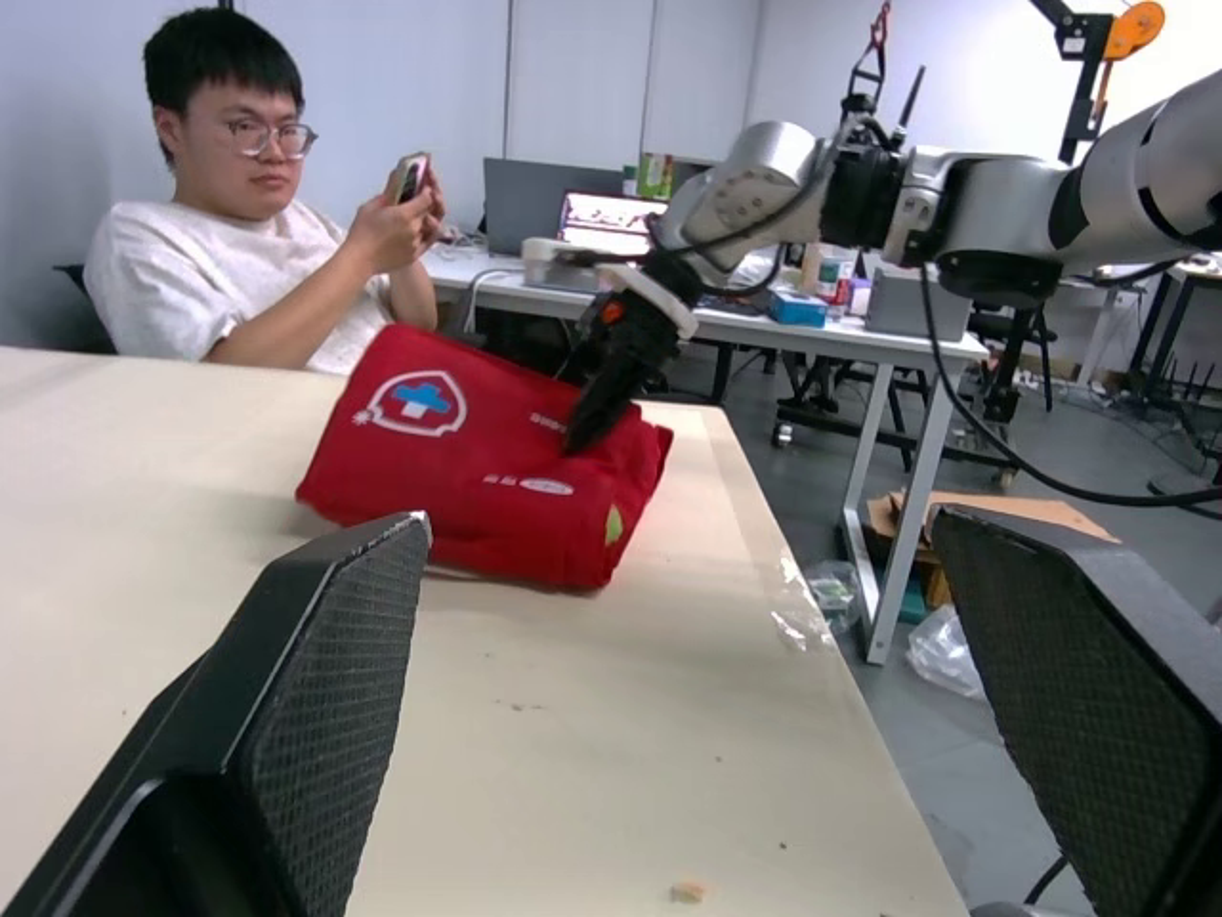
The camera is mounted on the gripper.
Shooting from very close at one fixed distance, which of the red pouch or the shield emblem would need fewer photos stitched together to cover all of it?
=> the shield emblem
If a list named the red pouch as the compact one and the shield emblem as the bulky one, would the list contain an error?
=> yes
